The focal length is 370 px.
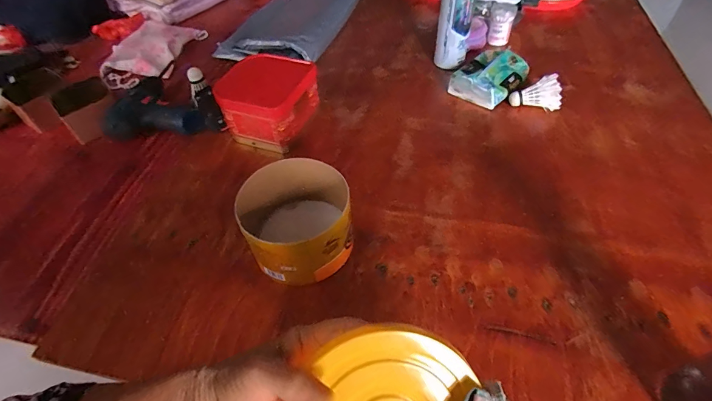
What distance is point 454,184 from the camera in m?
0.581

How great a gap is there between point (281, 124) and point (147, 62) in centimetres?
44.5

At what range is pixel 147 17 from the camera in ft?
3.181

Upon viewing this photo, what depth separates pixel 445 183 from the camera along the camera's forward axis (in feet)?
1.918

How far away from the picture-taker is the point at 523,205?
0.547 meters

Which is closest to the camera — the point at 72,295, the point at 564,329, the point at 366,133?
the point at 564,329

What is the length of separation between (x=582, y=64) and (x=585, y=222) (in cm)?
43.9

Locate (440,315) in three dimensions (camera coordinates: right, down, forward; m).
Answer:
(0.102, 0.138, 0.445)

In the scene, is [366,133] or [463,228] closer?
[463,228]

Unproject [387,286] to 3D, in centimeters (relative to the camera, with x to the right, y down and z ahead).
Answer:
(4.0, 11.0, 47.5)

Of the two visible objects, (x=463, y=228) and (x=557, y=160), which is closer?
(x=463, y=228)

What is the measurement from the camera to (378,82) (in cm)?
79.1

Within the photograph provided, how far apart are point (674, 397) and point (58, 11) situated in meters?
1.569

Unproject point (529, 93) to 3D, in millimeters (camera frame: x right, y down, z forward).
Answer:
(318, -196, 680)

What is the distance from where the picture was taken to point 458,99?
2.378ft

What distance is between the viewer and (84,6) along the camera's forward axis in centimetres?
105.6

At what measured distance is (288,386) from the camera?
232 millimetres

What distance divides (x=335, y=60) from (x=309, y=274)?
0.565 metres

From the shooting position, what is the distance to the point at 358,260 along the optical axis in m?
0.499

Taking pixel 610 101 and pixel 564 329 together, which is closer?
pixel 564 329

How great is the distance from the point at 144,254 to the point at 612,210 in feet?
2.211

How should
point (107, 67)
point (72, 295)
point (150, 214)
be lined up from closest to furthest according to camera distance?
point (72, 295), point (150, 214), point (107, 67)

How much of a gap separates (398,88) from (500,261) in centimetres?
43.3
